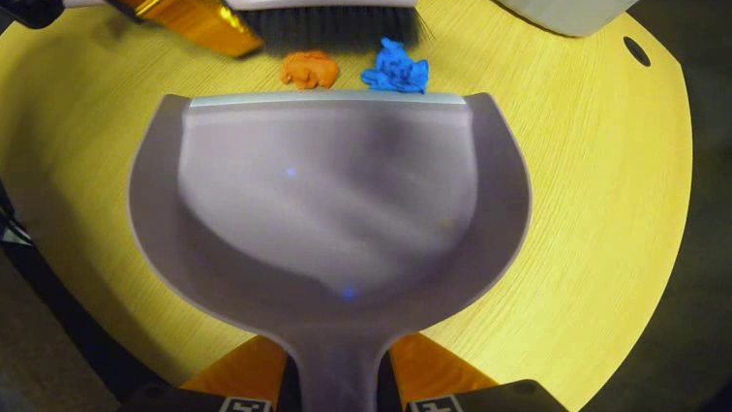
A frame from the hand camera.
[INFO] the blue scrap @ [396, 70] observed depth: 18 cm
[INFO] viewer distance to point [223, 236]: 15 cm
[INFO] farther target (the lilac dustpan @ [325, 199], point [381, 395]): the lilac dustpan @ [325, 199]
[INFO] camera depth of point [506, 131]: 15 cm
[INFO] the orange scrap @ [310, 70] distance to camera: 19 cm
